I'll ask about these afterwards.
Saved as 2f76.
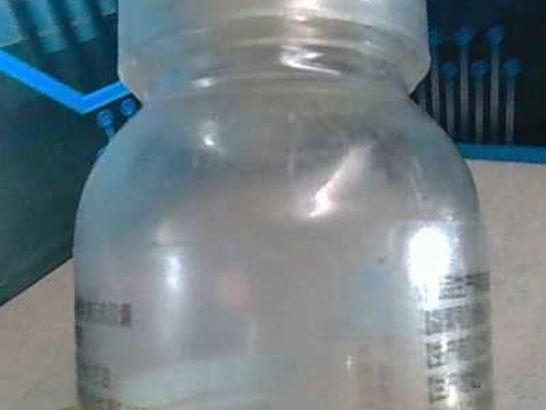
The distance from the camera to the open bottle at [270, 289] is 5 cm.
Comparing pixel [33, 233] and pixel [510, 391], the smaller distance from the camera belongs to pixel [510, 391].
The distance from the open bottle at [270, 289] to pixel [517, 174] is 60 cm.
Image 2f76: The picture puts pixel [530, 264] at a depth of 44 cm.
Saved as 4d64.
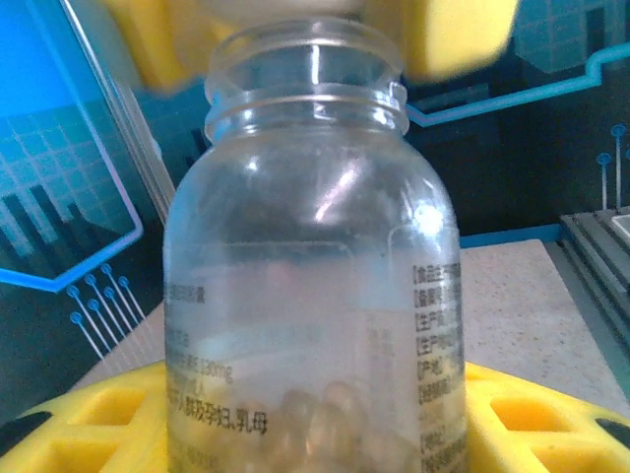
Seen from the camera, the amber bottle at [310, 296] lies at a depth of 5 cm.
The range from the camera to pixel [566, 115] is 56 cm.
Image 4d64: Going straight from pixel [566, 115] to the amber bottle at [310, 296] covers 65 cm.
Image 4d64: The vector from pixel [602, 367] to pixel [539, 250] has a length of 23 cm.
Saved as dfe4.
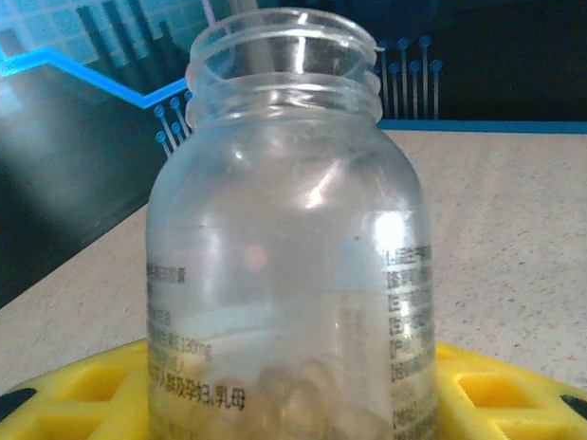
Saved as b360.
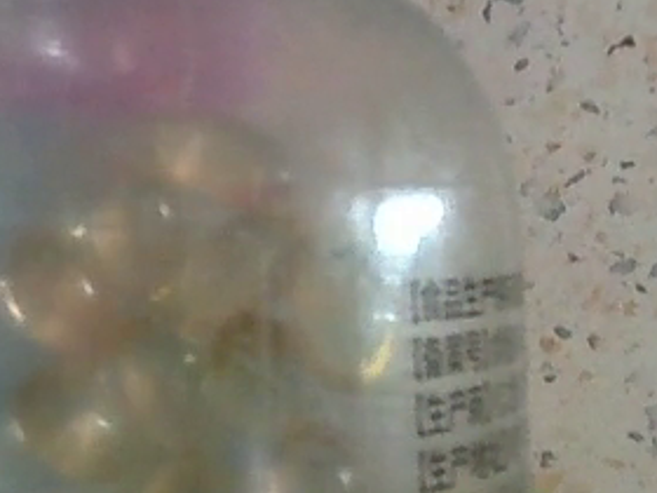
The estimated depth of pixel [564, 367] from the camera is 13 cm.
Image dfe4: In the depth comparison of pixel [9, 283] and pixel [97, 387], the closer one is pixel [97, 387].
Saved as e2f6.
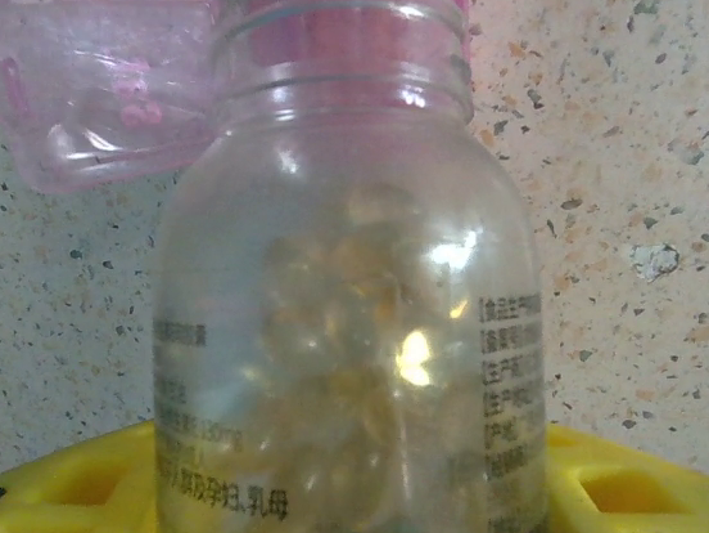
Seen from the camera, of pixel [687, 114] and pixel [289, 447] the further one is pixel [687, 114].
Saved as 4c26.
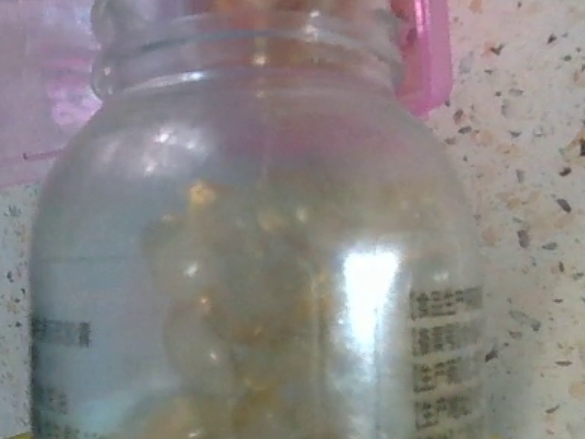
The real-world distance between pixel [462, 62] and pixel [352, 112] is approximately 5 cm.
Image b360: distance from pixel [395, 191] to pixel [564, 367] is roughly 8 cm
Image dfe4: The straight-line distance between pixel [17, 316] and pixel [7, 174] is 18 cm.
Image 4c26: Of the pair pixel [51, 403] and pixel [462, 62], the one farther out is pixel [462, 62].
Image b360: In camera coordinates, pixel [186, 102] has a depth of 5 cm.
